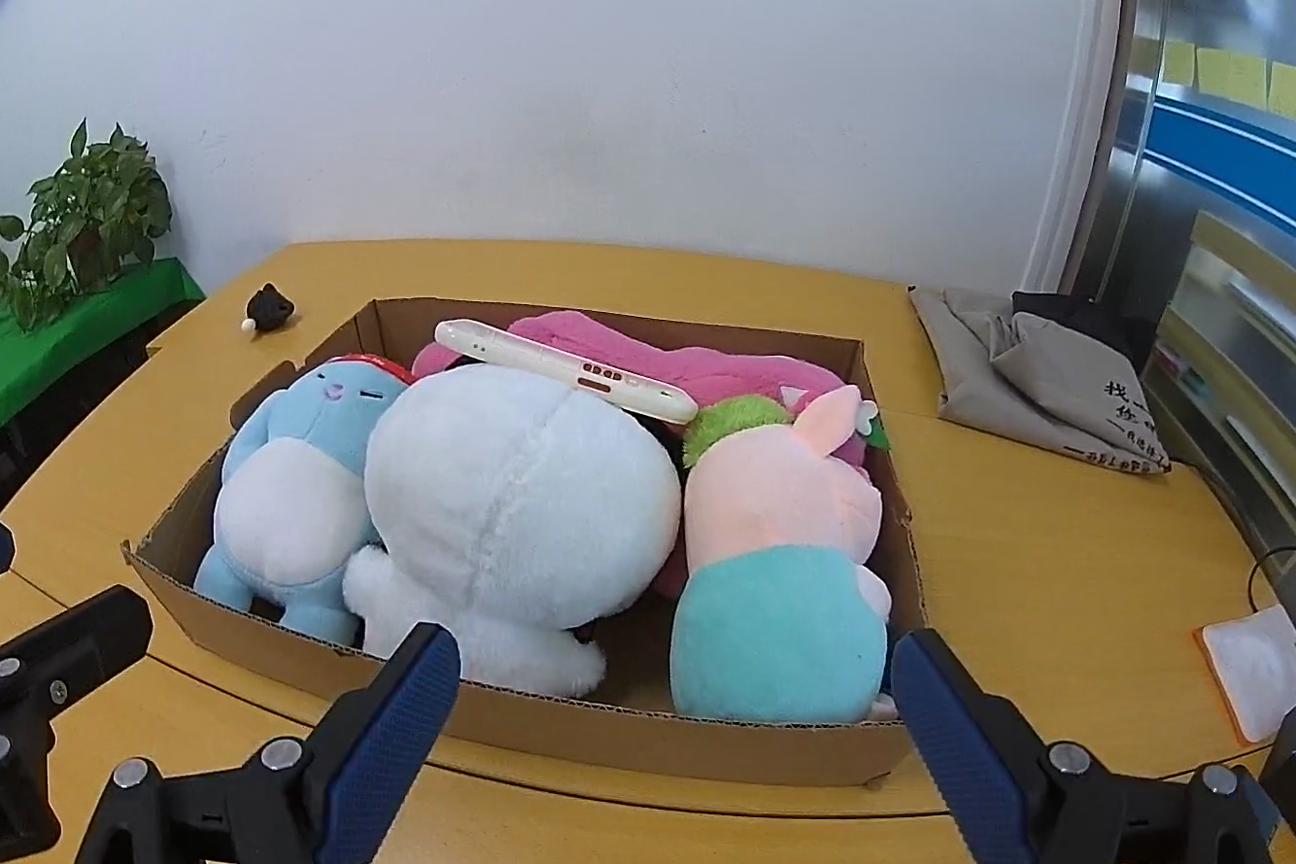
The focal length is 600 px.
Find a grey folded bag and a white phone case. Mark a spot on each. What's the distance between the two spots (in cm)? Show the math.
Grey folded bag: pixel (1038, 384), depth ≈ 55.6 cm
White phone case: pixel (562, 369), depth ≈ 30.4 cm
Gap in the image plane ≈ 45.3 cm
Depth gap = 55.6 - 30.4 = 25.2 cm
Total distance = √(gap in the image plane² + depth gap²) = √(45.3² + 25.2²) = 51.8 cm
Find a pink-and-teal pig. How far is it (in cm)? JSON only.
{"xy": [775, 569], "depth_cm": 25.9}
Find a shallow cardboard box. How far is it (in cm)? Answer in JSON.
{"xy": [669, 736], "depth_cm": 23.9}
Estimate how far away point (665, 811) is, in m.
0.27
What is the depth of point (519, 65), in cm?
72.0
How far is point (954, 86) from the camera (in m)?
0.68
